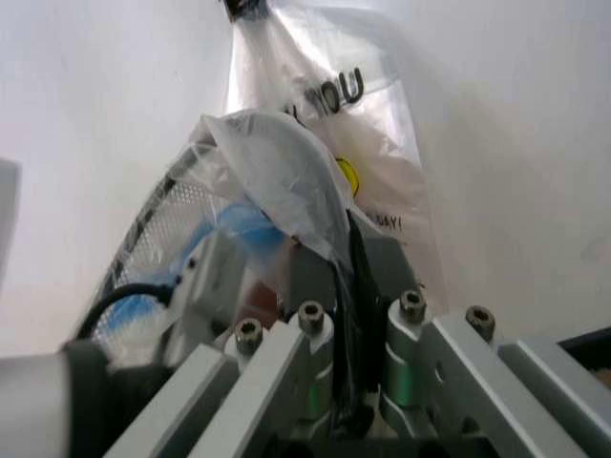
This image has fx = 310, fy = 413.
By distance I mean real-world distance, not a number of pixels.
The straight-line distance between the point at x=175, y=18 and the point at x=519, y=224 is 511mm.
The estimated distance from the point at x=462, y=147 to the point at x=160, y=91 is 421mm.
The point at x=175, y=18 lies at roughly 412mm from the camera.
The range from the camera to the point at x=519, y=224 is 417mm.
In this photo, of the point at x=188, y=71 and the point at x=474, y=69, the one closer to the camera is the point at x=474, y=69.
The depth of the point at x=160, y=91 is 444mm.
